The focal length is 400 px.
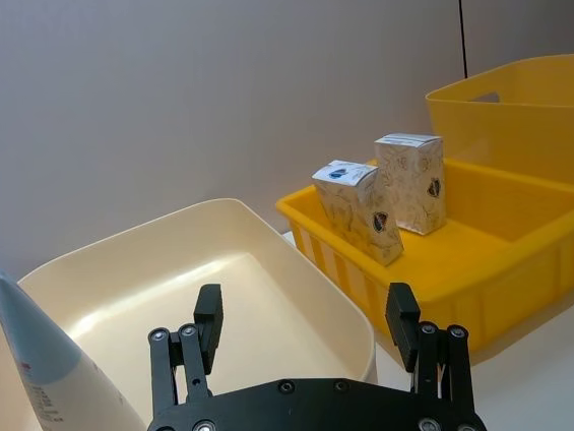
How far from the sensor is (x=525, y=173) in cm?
40.4

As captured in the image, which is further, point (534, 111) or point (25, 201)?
point (25, 201)

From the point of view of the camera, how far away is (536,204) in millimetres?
332

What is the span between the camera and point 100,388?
212 mm

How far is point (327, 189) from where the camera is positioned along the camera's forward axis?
1.225 ft

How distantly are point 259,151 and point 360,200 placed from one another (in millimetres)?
183

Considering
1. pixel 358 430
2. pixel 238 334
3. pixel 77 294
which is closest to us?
pixel 358 430

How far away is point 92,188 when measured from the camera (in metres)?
0.43

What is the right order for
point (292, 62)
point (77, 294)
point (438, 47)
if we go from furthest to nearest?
1. point (438, 47)
2. point (292, 62)
3. point (77, 294)

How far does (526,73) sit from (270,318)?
0.50 m

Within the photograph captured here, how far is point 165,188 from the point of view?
460 millimetres

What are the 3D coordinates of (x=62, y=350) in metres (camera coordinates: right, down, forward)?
(-0.109, 0.066, 0.194)

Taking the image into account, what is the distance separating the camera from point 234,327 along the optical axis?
0.37 m

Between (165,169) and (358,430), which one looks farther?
(165,169)

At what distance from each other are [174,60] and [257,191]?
0.18 metres

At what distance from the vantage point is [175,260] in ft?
1.55

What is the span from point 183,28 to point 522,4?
1.608 feet

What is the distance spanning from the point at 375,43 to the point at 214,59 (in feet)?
0.68

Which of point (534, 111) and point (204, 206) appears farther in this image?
point (204, 206)

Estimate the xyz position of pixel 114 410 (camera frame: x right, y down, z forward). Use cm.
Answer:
(-9.6, 10.8, 22.0)

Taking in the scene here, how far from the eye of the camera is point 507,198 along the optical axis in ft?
1.18

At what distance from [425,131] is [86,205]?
45.4 centimetres

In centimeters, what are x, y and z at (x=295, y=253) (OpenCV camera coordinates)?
(0.6, 3.0, 30.9)
